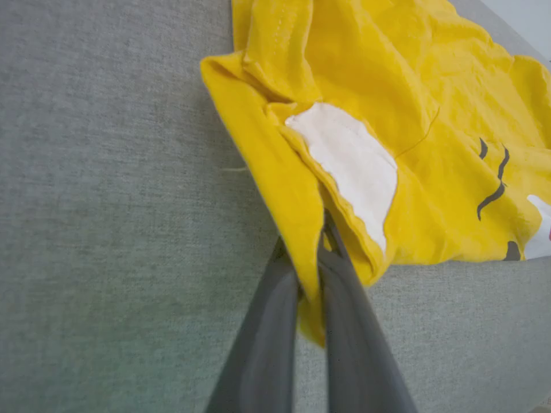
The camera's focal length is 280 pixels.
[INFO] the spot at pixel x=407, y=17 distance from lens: 170 mm.
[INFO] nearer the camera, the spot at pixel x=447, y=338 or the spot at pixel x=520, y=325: The spot at pixel x=447, y=338.
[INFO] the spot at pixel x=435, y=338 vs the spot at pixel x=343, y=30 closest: The spot at pixel x=343, y=30.
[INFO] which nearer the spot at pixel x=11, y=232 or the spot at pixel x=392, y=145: The spot at pixel x=11, y=232.
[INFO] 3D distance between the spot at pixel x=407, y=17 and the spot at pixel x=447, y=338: 205 mm.
